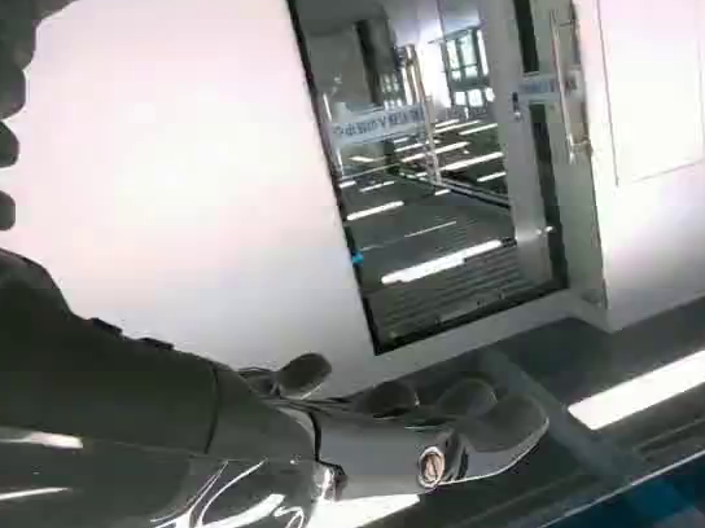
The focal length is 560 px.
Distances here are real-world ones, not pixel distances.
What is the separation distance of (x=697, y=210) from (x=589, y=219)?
681mm

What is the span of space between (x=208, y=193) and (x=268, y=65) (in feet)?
2.19

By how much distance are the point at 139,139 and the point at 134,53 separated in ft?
1.20

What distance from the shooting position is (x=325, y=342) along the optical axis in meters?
3.02

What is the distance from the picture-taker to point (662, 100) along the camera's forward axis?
2.82 m

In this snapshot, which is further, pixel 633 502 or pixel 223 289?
pixel 223 289

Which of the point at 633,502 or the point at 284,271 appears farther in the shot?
the point at 284,271

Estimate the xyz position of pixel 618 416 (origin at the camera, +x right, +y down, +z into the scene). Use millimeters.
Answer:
(1094, 626, 2229)

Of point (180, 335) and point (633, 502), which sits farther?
point (180, 335)

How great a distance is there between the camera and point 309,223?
2.87m

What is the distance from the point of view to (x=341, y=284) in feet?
9.80

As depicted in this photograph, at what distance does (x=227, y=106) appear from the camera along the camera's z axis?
2.63 metres

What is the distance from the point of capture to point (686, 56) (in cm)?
279.3

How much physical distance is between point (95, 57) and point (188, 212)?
0.76 m

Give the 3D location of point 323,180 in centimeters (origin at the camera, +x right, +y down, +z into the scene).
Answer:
(-14.1, -42.3, 284.3)

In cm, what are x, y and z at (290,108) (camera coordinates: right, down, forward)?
(-29.2, -75.6, 272.4)

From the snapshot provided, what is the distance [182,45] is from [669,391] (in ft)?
8.51

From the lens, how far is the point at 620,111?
278.1 centimetres

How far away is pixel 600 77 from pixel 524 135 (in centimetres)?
69.6

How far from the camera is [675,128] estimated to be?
2.89 metres

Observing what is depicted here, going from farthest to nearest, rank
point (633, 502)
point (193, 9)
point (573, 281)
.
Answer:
1. point (573, 281)
2. point (193, 9)
3. point (633, 502)

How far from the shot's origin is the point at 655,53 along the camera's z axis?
9.014 feet

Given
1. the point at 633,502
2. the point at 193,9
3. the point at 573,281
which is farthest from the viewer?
the point at 573,281
